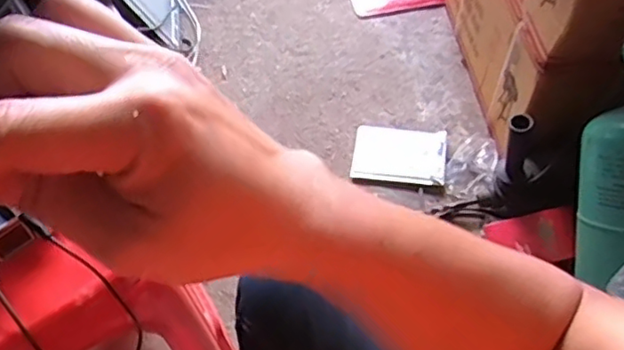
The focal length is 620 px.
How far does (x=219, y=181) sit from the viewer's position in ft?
0.668

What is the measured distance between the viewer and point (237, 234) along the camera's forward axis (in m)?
0.218

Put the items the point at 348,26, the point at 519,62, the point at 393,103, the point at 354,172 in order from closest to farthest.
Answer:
1. the point at 519,62
2. the point at 354,172
3. the point at 393,103
4. the point at 348,26

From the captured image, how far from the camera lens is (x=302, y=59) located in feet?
4.537

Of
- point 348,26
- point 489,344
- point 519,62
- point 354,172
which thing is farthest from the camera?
point 348,26

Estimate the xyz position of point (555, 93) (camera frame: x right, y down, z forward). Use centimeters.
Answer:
(38.5, -12.9, 98.3)

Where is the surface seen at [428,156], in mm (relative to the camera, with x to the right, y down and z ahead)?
(224, -35, 1191)

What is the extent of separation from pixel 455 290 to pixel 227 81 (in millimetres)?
1102

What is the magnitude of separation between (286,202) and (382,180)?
95.8cm

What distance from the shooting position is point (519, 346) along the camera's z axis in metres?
0.330

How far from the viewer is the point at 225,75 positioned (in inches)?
52.99

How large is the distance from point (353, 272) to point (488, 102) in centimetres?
105.8

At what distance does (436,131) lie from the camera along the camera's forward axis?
1259 mm

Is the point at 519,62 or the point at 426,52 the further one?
the point at 426,52

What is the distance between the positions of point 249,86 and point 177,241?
1167 millimetres

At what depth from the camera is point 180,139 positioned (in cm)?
19.2

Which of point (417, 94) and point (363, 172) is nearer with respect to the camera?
point (363, 172)

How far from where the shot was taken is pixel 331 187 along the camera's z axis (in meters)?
0.261

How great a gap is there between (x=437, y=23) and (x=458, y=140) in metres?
0.349

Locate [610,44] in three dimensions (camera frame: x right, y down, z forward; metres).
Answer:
(0.425, -0.185, 0.885)

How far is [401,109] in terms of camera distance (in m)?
1.278

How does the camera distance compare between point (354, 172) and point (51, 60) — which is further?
point (354, 172)

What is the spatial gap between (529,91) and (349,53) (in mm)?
473
